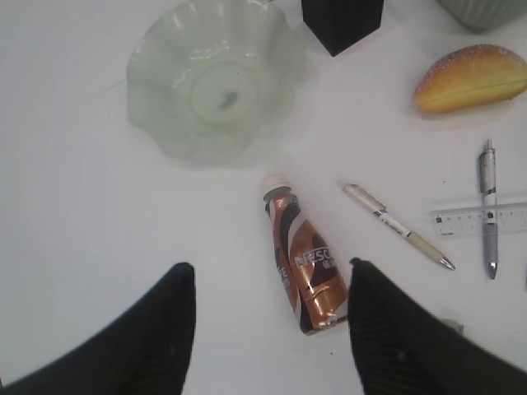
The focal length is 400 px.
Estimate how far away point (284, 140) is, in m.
0.49
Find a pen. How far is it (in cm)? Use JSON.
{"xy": [368, 202], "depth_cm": 44.3}
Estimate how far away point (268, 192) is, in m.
0.44
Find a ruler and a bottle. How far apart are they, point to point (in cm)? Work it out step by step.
Ruler: at (454, 222), depth ≈ 42.9 cm
Bottle: at (315, 287), depth ≈ 38.0 cm
Gap in the image plane ≈ 16.2 cm
Depth gap = 42.9 - 38.0 = 4.9 cm
Distance = √(gap in the image plane² + depth gap²) = √(16.2² + 4.9²) = 16.9 cm
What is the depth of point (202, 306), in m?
0.45
